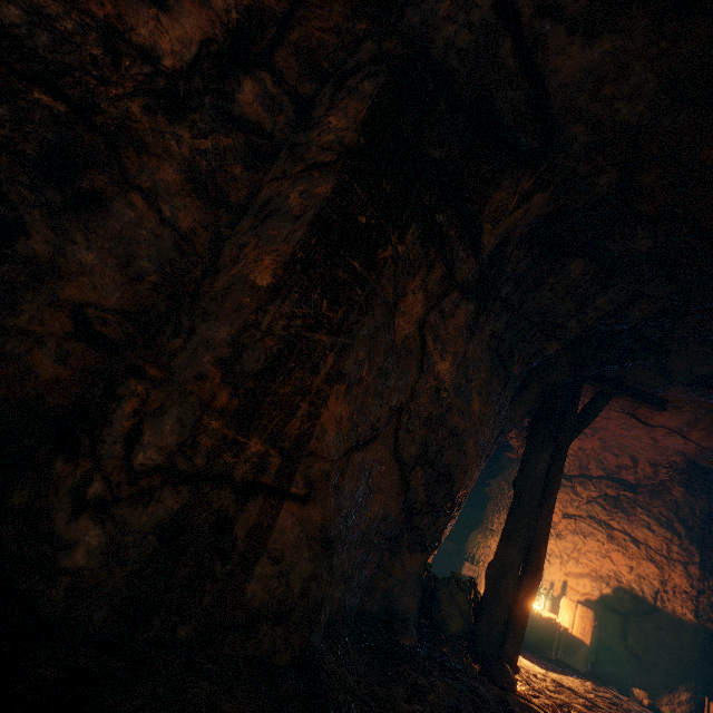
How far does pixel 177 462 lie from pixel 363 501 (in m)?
1.75

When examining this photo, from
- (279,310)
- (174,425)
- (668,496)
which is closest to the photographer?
(174,425)

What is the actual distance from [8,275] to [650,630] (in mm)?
11033

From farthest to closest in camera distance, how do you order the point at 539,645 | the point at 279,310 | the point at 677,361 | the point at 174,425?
1. the point at 539,645
2. the point at 677,361
3. the point at 279,310
4. the point at 174,425

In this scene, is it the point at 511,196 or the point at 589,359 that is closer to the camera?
the point at 511,196

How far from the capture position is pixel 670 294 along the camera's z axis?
4.00 metres

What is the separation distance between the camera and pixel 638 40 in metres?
2.45

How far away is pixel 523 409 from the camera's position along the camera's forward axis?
17.1 feet

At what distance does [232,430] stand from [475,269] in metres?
2.83

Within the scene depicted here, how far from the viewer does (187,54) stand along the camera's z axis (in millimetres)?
2643

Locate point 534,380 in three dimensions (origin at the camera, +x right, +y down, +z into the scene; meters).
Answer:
(2.60, 0.35, 5.21)

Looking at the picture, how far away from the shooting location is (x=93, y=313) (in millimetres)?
2650

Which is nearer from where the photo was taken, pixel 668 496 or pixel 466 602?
pixel 466 602

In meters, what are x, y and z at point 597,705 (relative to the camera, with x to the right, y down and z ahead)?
(3.12, 4.52, 4.61)

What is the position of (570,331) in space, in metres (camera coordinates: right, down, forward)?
(2.75, -0.32, 4.57)

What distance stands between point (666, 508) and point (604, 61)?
8.75 m

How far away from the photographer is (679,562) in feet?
23.5

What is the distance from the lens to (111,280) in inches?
108

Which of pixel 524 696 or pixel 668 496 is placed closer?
pixel 524 696

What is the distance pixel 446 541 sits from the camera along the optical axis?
9.59m

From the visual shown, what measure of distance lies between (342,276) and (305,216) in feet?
1.55

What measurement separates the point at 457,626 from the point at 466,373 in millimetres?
3162

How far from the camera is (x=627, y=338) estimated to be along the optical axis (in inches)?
194
